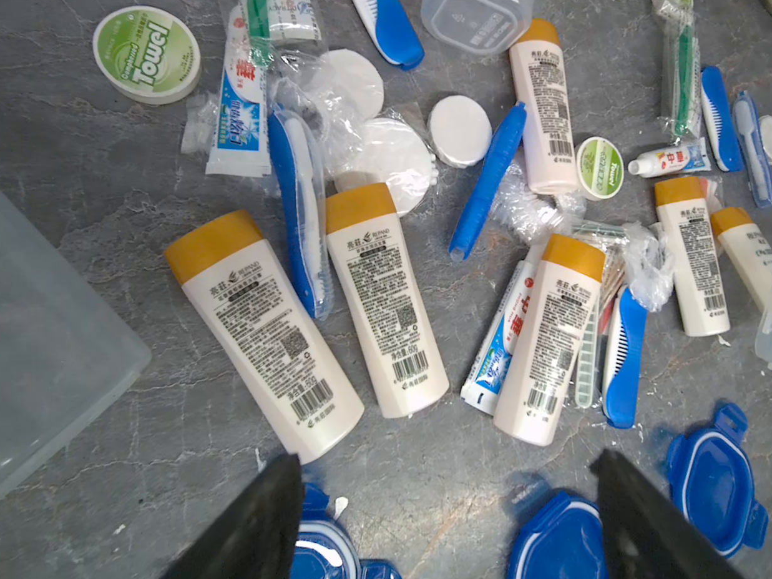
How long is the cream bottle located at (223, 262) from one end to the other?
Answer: It's about 11.8 centimetres long.
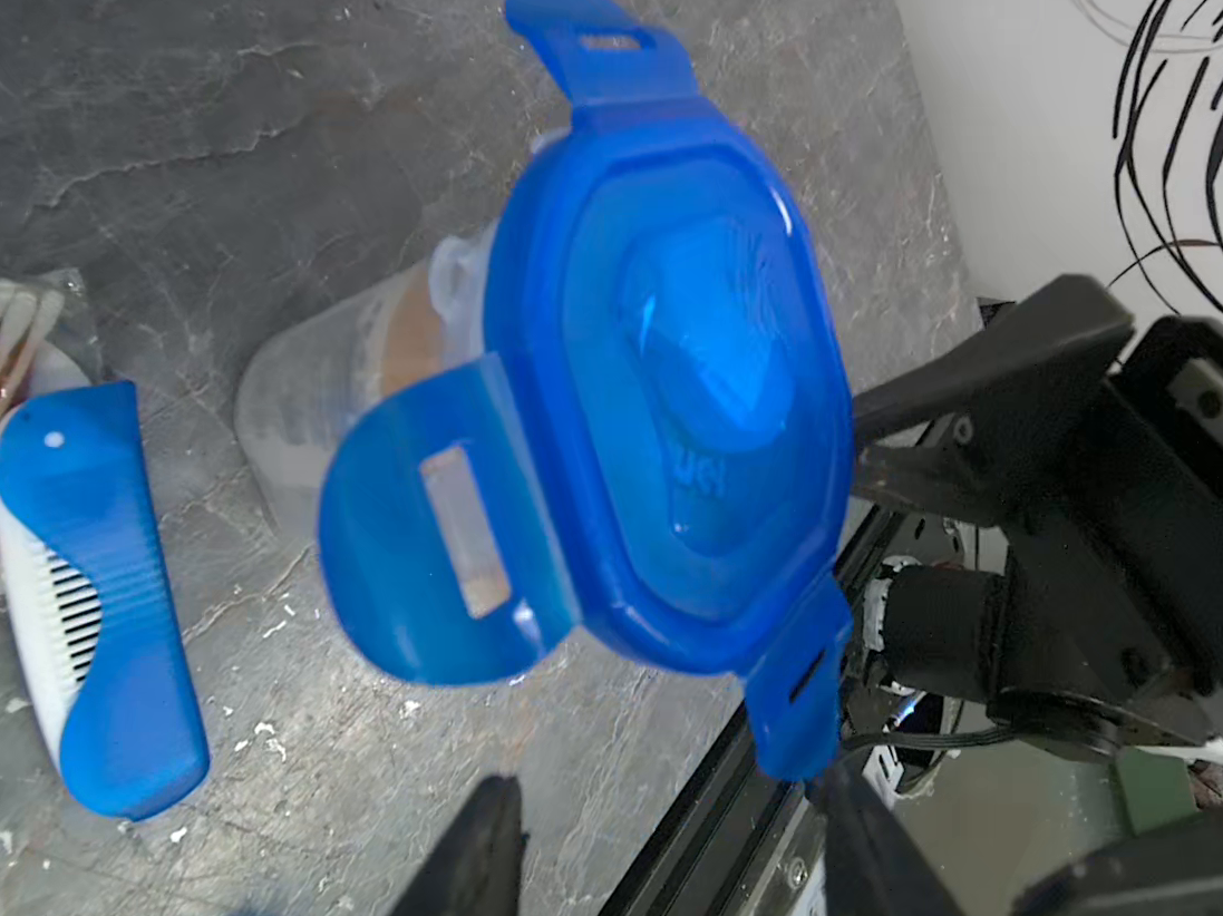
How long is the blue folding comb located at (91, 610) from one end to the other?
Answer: It's about 9.6 centimetres long.
